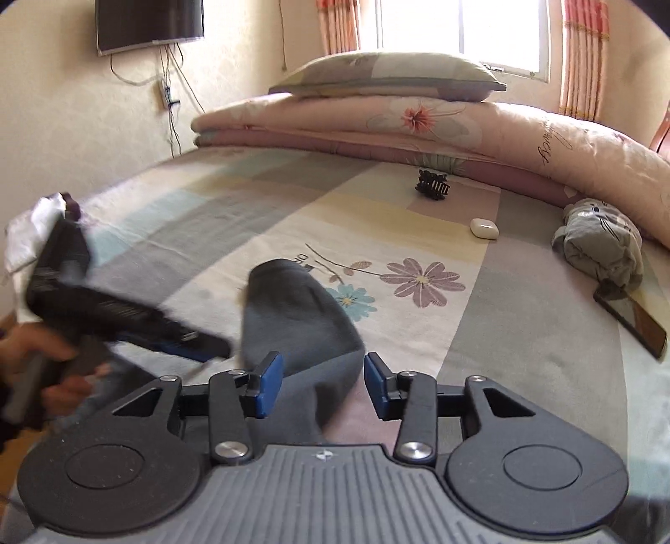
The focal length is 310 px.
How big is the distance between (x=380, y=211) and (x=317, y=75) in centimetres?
58.6

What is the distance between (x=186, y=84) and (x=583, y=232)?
210.9 cm

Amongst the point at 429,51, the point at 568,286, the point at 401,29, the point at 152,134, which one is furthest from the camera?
the point at 401,29

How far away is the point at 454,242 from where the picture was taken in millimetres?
477

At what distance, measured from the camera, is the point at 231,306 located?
0.381 meters

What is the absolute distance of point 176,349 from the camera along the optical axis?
22.2 centimetres

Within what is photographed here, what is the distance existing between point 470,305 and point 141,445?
37.9 centimetres

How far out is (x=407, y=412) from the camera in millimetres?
74

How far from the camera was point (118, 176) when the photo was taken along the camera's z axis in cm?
140.2

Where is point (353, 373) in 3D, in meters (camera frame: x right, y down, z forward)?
(0.025, 0.076, 0.271)

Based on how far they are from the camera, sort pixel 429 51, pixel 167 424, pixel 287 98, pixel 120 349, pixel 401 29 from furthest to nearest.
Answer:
pixel 401 29 > pixel 287 98 > pixel 429 51 > pixel 120 349 > pixel 167 424

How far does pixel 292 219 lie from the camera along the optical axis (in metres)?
0.560

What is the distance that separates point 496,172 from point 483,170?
33mm

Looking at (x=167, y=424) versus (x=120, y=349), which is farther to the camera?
(x=120, y=349)

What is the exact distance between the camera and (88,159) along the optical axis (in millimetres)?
1204

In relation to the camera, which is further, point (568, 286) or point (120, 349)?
point (568, 286)

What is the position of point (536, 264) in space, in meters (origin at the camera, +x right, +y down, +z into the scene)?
(0.338, -0.038, 0.416)

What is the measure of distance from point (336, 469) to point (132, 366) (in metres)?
0.335

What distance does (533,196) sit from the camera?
2.044ft

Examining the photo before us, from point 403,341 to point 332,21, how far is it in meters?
2.694

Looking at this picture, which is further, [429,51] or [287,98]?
[287,98]

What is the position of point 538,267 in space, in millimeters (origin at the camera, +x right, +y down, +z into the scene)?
(336, -33, 409)

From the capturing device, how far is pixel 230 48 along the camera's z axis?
64.52 inches
